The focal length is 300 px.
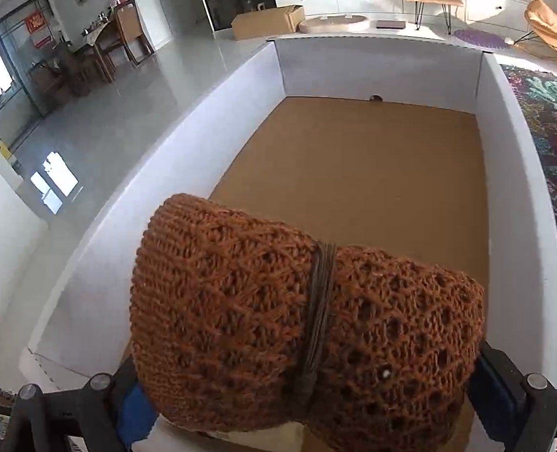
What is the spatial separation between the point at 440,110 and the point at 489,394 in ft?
1.254

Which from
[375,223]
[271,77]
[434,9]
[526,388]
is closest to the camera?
[526,388]

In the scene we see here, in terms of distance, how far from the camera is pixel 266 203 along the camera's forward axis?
0.999 ft

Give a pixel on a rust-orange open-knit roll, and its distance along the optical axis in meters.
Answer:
[293, 326], 0.063 meters

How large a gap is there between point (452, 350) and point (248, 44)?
287.0cm

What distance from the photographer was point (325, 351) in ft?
0.203

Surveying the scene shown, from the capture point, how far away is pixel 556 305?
90 mm

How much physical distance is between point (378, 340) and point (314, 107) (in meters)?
0.390

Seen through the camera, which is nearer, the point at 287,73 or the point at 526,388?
the point at 526,388

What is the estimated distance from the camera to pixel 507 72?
39.1cm

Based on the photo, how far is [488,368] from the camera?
6.3cm

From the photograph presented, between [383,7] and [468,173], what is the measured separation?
2.654 meters

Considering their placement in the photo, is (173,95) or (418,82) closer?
(418,82)

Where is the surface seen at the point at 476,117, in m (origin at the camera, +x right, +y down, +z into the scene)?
(0.252, -0.145, 0.311)

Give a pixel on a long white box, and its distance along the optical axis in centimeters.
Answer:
(523, 208), 14.1 centimeters

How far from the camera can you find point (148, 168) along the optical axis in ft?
0.778

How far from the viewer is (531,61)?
1.279 m

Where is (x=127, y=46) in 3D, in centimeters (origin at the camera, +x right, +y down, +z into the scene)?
(-201.5, -227.0, 302.3)

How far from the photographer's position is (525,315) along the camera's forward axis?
11.2 cm
